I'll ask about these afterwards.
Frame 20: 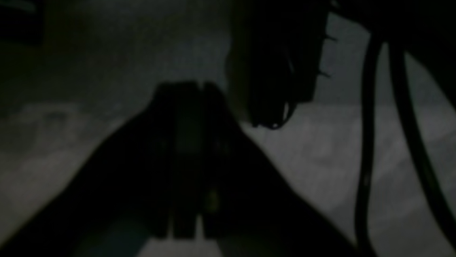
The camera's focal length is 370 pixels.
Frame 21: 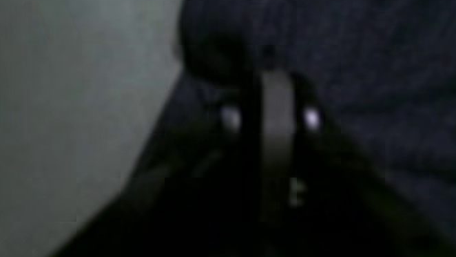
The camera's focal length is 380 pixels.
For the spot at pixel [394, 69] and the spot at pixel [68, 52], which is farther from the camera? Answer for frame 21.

the spot at pixel [68, 52]

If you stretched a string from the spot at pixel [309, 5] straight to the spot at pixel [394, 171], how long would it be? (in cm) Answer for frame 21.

6cm

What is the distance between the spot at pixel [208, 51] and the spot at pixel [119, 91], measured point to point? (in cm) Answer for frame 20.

21cm

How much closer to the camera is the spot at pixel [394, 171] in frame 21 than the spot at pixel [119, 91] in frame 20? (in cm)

65cm

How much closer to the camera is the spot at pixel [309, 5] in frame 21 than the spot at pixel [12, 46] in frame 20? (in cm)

57cm

